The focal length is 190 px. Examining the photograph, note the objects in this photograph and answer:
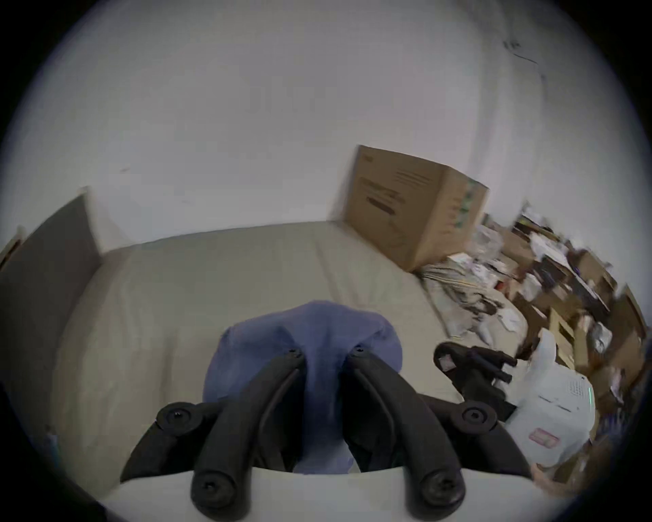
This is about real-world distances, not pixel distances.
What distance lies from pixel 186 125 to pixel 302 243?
79.2 centimetres

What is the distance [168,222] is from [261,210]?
0.50m

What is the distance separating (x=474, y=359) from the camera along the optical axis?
156 millimetres

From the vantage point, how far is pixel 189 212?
782mm

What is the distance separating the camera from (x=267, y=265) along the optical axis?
72.2 centimetres

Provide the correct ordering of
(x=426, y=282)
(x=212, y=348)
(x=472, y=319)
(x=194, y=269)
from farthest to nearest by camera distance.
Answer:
(x=426, y=282), (x=194, y=269), (x=472, y=319), (x=212, y=348)

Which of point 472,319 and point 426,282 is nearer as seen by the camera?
point 472,319

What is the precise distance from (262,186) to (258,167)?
9.8 centimetres

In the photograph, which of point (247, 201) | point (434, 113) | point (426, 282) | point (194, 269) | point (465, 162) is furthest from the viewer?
point (465, 162)

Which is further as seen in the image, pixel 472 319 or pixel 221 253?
pixel 221 253

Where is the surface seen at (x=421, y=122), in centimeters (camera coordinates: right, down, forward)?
(67.1, -98.1, 101.5)

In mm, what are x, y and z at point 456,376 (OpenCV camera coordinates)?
(153, 134, 168)

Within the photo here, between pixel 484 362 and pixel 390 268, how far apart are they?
702 mm

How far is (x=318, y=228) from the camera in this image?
1087 millimetres

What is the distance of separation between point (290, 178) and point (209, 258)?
568mm

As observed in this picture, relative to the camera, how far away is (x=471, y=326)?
535mm

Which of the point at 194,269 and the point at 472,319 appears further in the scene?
the point at 194,269

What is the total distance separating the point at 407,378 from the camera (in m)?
0.41

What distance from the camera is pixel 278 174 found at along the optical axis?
2.940 feet

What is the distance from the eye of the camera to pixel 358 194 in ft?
3.55

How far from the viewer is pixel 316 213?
1.14m

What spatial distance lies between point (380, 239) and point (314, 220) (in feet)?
1.39

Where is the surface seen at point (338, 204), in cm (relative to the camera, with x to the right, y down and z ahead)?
(7.3, -35.6, 116.8)
